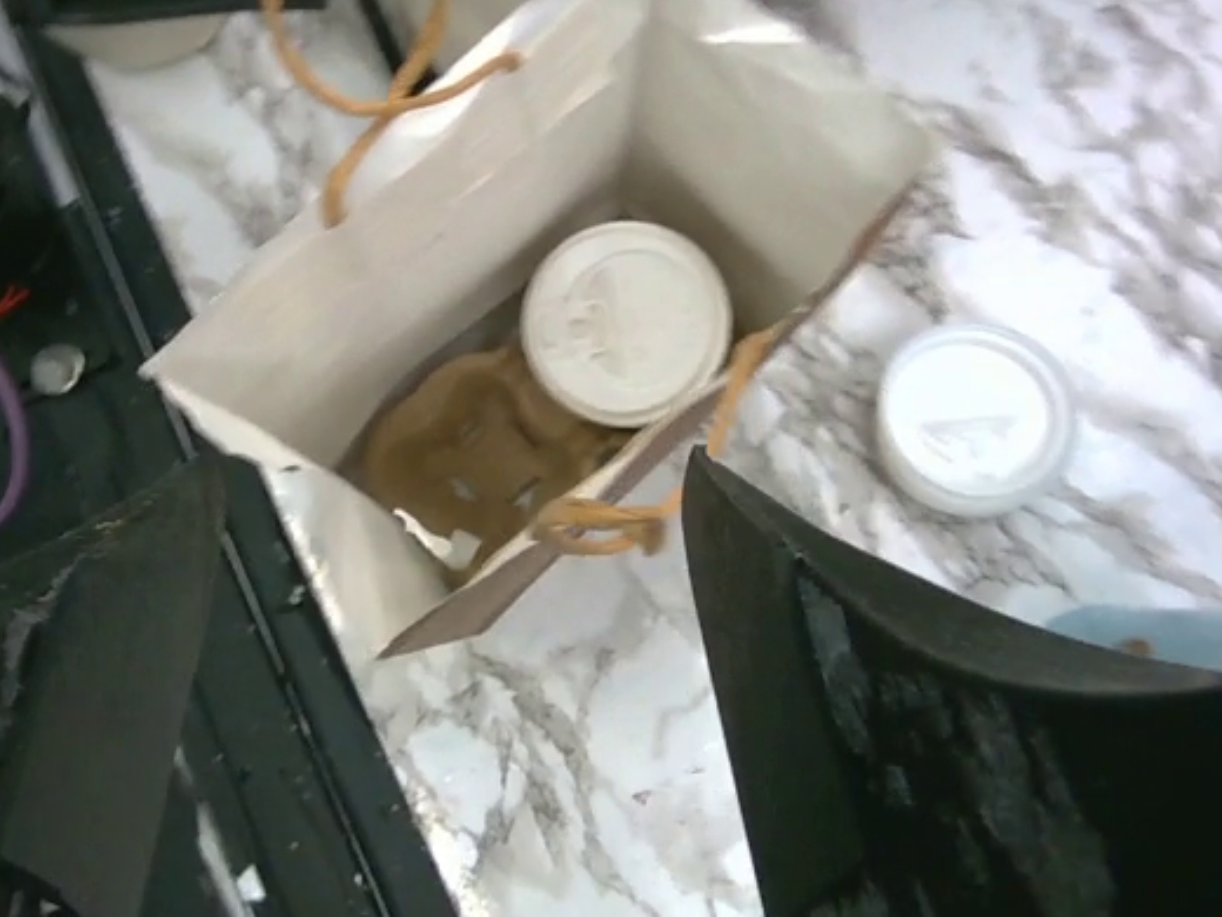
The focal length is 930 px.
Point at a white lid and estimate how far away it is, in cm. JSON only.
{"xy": [626, 304], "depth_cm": 39.5}
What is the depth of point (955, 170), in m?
0.538
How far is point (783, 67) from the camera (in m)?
0.281
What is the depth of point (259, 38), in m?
0.593
